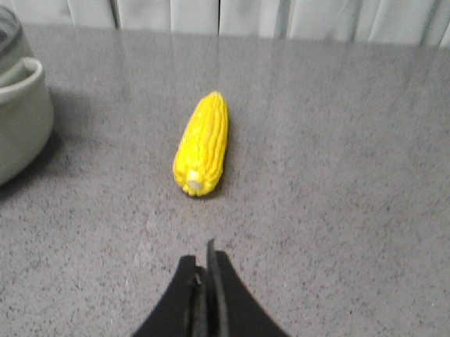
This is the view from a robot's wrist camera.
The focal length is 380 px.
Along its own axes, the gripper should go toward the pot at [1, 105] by one hundred eighty-four millimetres to the left and nine millimetres up.
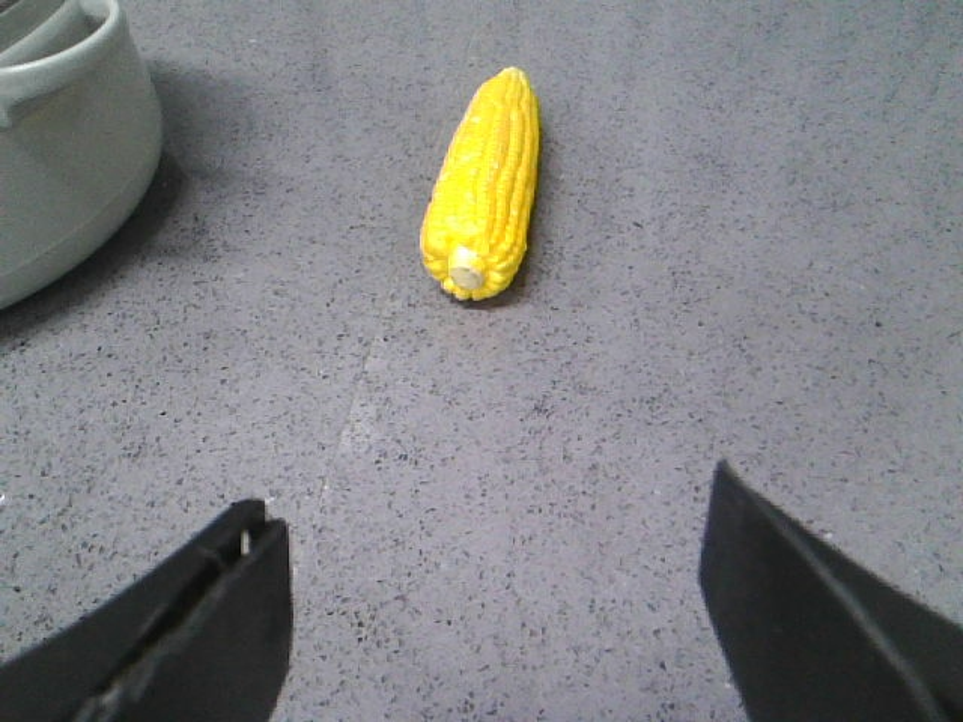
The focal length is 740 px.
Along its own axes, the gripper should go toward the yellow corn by four millimetres to the left and nine millimetres up.
